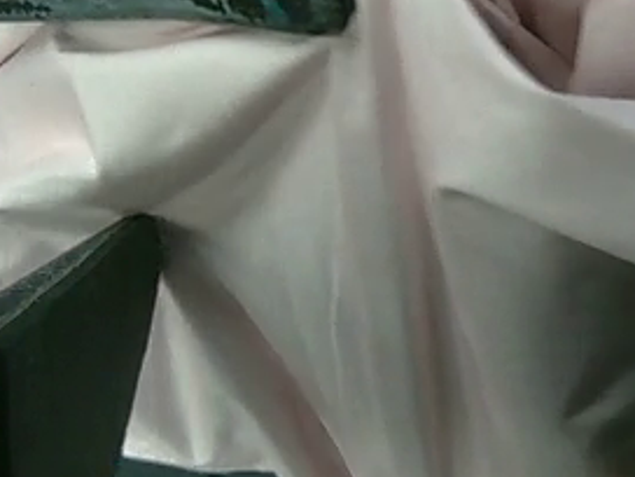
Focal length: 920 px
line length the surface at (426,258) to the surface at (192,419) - 6.3cm
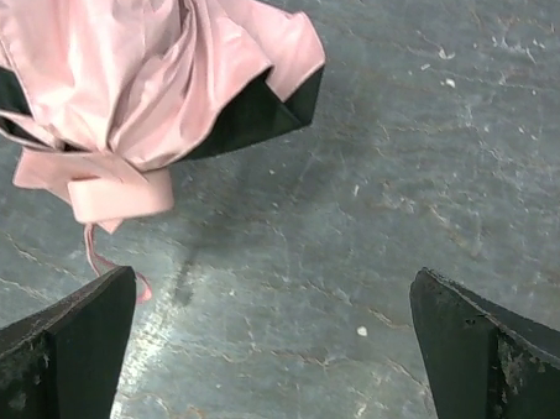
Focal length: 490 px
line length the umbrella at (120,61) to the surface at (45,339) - 15.4cm
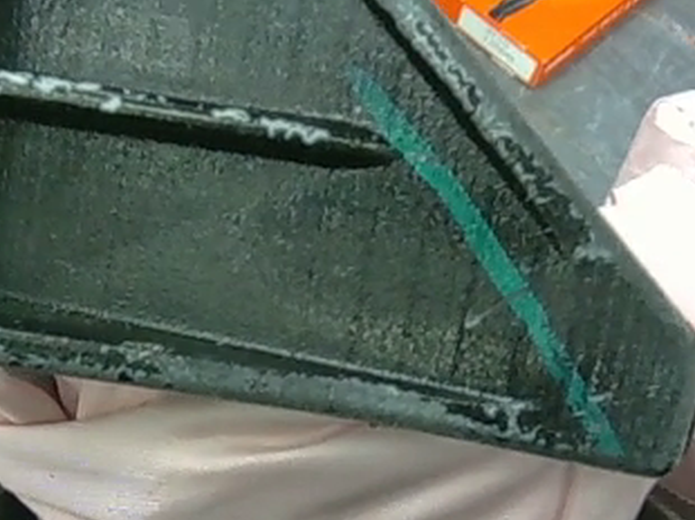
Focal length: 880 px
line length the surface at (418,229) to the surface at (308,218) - 1.0cm
